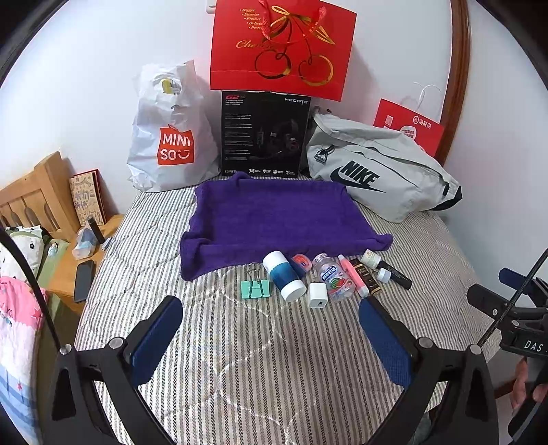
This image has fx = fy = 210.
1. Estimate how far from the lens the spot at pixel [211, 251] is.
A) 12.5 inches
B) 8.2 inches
A
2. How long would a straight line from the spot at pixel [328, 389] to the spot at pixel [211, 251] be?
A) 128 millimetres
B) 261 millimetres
B
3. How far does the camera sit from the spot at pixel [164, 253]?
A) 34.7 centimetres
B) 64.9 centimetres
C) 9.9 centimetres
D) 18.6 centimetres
A
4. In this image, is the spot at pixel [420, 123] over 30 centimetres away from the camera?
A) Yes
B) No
A
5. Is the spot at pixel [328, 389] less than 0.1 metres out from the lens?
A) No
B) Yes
A
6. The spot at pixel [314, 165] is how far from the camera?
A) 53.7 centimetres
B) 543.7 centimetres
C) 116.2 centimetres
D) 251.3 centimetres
A
